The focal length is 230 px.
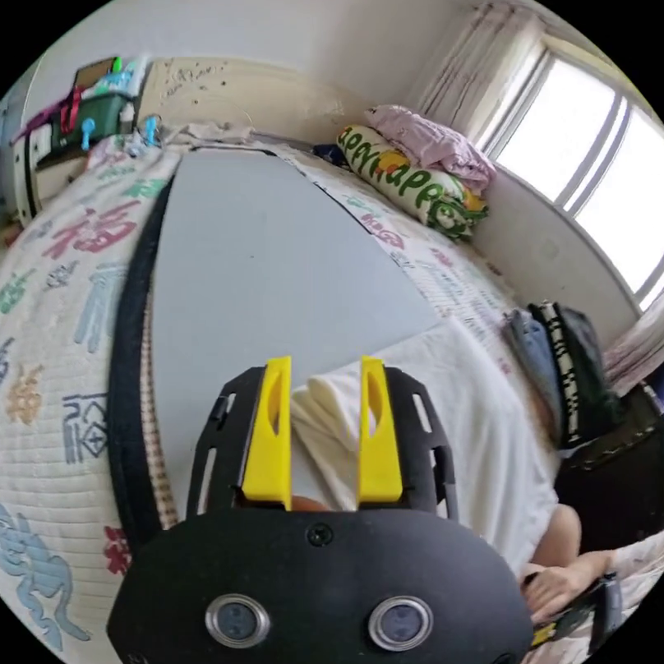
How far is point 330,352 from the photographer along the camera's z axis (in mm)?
385

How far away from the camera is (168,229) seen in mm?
454

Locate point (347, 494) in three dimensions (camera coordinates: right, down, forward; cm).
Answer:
(1.8, 17.4, 21.0)

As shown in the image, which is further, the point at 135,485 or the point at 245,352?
the point at 245,352

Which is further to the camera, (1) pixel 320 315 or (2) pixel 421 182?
(2) pixel 421 182

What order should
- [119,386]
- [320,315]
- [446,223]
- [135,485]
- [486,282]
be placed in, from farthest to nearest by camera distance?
[446,223], [486,282], [320,315], [119,386], [135,485]

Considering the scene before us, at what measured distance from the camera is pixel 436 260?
3.416 ft

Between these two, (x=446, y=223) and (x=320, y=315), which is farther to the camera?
(x=446, y=223)

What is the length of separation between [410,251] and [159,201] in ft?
3.158

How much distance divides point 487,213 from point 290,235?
2033 millimetres

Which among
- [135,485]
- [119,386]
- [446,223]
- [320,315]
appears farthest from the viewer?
[446,223]

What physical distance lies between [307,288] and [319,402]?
270 millimetres

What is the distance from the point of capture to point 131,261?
1.209ft

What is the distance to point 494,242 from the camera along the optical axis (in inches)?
67.84

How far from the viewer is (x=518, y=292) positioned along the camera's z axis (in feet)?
5.282

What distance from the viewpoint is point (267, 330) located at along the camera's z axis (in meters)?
0.368

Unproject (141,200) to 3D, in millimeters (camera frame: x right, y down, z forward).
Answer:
(-628, -460, 546)

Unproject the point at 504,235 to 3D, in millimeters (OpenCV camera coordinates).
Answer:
(1518, -883, 1619)

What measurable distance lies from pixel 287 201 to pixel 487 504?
101.1 cm

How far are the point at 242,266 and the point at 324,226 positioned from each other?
37.6 cm

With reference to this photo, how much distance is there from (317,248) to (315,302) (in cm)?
22.1

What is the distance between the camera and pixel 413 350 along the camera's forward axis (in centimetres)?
41.9

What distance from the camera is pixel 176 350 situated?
286mm
